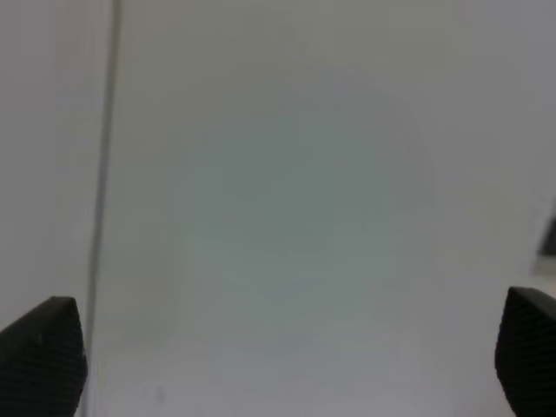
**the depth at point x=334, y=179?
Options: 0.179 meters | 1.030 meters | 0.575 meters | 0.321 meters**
0.321 meters

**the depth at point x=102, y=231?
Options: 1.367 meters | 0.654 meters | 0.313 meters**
0.313 meters

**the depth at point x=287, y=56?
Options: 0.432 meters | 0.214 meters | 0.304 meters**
0.304 meters

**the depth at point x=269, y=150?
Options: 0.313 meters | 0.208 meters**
0.313 meters

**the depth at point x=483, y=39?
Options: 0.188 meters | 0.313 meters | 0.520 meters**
0.313 meters

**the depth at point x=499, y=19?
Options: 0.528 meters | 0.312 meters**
0.312 meters

